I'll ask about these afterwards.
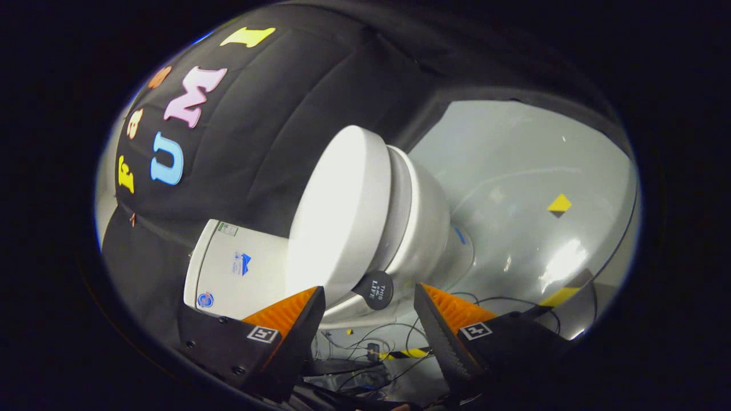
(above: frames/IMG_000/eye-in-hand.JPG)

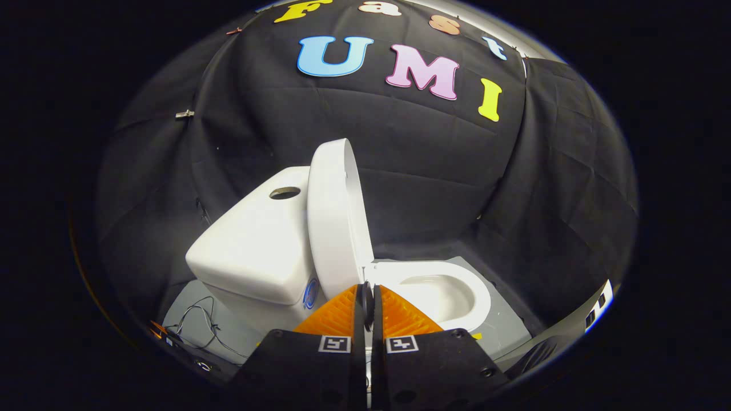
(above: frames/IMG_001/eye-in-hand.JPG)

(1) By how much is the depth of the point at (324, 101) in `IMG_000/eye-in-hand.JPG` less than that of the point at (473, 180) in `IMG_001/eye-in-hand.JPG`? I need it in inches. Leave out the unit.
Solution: 12
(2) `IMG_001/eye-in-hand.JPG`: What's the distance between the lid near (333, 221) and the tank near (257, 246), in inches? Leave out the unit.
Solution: 3
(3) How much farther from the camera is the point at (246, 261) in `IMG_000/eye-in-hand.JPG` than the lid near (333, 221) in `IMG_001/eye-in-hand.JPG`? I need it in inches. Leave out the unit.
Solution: 11
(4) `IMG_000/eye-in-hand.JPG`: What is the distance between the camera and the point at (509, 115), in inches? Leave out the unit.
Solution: 19
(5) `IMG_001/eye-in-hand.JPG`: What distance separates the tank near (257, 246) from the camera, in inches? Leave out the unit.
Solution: 5
